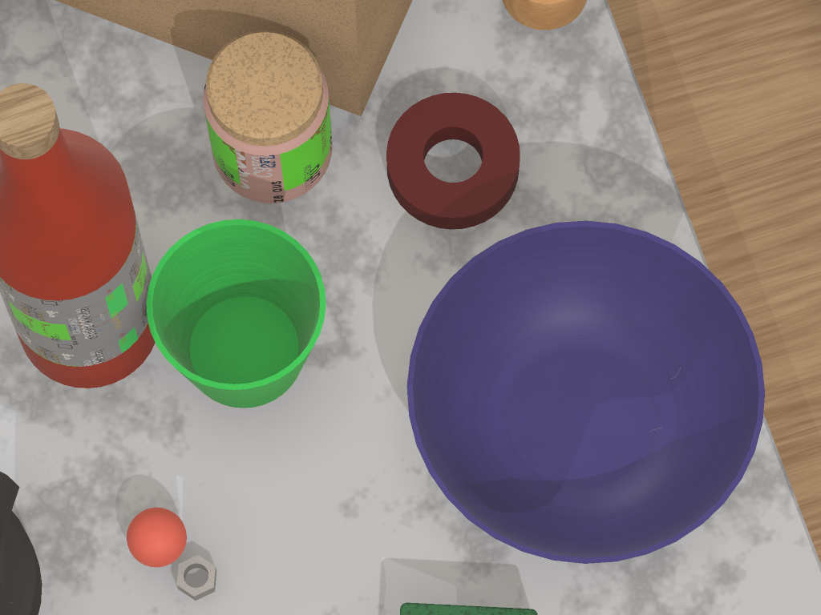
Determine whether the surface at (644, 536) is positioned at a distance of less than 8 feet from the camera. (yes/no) yes
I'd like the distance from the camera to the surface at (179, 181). 5.8 feet
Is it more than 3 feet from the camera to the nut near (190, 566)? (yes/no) yes
